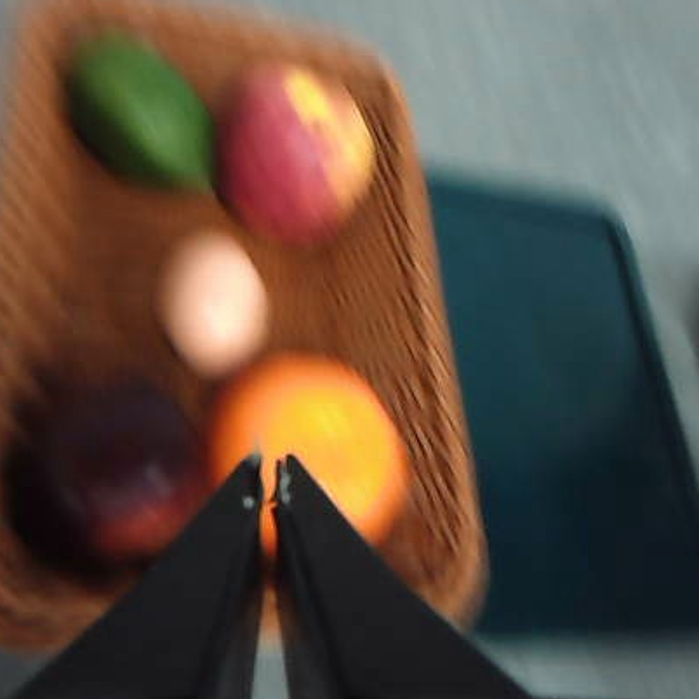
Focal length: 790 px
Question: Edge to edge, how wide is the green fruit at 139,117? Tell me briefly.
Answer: The green fruit at 139,117 measures 53 millimetres across.

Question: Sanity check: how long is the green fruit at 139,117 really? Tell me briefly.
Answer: A ruler laid along the green fruit at 139,117 would read about 84 millimetres.

